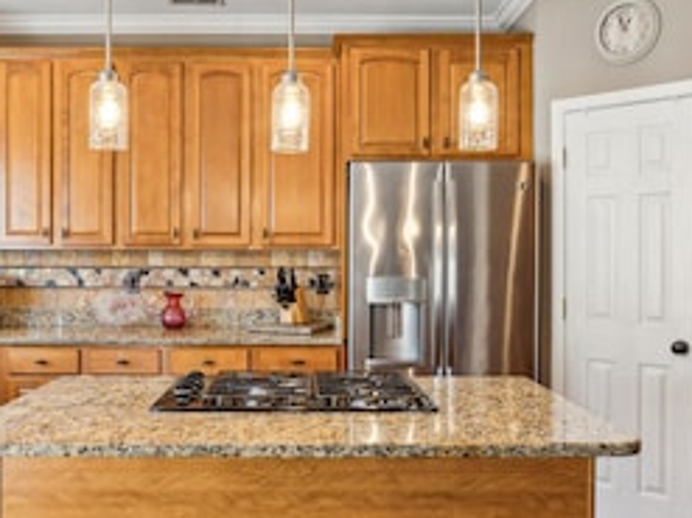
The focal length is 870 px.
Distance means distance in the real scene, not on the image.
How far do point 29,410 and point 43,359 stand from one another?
2.08 metres

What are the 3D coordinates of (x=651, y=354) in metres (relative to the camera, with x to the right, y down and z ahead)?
(1.31, 0.41, 3.83)

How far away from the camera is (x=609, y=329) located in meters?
3.95

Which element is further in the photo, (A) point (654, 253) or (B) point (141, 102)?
(B) point (141, 102)

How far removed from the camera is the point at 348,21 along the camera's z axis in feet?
15.4

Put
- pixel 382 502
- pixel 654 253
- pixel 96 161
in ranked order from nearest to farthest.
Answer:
pixel 382 502
pixel 654 253
pixel 96 161

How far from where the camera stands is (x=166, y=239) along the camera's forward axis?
458cm

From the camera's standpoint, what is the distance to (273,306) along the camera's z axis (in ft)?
16.1

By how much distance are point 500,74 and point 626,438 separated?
9.13 ft

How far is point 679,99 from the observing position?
3756 millimetres

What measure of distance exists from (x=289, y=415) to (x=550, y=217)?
2373 millimetres

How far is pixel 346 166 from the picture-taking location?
4.33m

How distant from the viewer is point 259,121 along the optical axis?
181 inches

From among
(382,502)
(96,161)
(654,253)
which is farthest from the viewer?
(96,161)

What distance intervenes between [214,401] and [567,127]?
248 cm

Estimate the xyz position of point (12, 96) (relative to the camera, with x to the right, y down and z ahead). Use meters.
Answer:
(-1.78, -0.87, 4.55)

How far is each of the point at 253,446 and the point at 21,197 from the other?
3.15 m

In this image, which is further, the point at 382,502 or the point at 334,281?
the point at 334,281

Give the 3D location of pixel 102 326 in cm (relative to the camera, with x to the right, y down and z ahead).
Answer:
(-138, 38, 482)

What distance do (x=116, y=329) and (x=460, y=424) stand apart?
3.02 metres

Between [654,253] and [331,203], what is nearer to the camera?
[654,253]

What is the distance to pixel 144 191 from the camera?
4.57 meters

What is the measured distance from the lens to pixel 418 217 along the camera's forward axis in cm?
413
